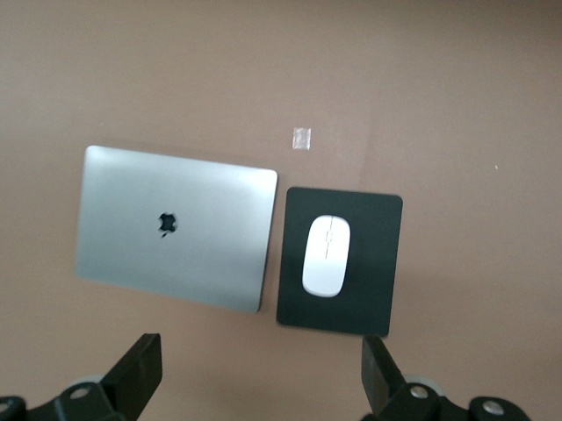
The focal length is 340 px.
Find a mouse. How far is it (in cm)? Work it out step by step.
Pixel: (327, 252)
Endpoints: (320, 296), (331, 215)
Span in pixels = √((331 - 320)² + (296 - 215)²) = 82 px
Physical span ≈ 11.8 cm
Depth = focal length · physical span / span in pixels = 340 · 11.8 / 82 = 48.9 cm
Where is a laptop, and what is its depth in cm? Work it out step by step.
Pixel: (172, 225)
Endpoints: (163, 293), (182, 158)
Span in pixels = √((182 - 163)² + (293 - 158)²) = 136 px
Physical span ≈ 20.8 cm
Depth = focal length · physical span / span in pixels = 340 · 20.8 / 136 = 52.0 cm
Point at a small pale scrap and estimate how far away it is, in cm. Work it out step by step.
Pixel: (301, 133)
Endpoints: (301, 148), (302, 127)
Span in pixels = √((302 - 301)² + (148 - 127)²) = 21 px
Physical span ≈ 3.0 cm
Depth = focal length · physical span / span in pixels = 340 · 3.0 / 21 = 48.6 cm
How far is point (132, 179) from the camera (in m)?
0.518
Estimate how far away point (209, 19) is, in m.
0.497
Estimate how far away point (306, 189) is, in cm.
48.9
